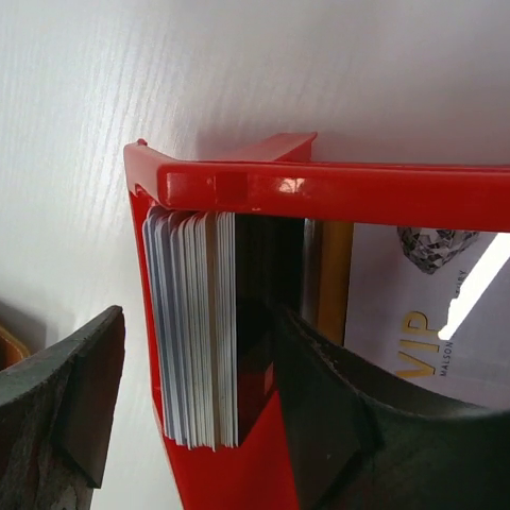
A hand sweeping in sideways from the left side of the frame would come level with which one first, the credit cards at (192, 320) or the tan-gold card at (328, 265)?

The credit cards

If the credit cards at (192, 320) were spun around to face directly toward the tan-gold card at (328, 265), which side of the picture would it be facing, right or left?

Right

